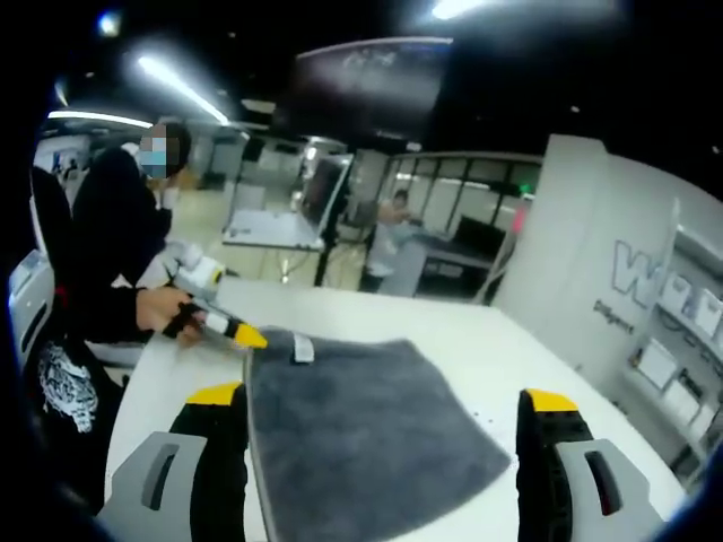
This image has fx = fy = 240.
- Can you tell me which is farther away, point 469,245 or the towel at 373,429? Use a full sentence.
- Between the towel at 373,429 and point 469,245, the one that lies farther from the camera is point 469,245.
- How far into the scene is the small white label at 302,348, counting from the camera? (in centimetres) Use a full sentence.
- The depth of the small white label at 302,348 is 36.6 centimetres.
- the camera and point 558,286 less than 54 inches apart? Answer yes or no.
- No.
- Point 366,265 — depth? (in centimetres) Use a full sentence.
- From where the picture was taken, point 366,265 is about 266.4 centimetres away.
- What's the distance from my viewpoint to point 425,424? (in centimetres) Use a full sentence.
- The z-distance from the camera to point 425,424 is 31.8 centimetres.
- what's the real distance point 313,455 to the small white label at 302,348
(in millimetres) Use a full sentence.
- From point 313,455 to the small white label at 302,348 it is 178 millimetres.
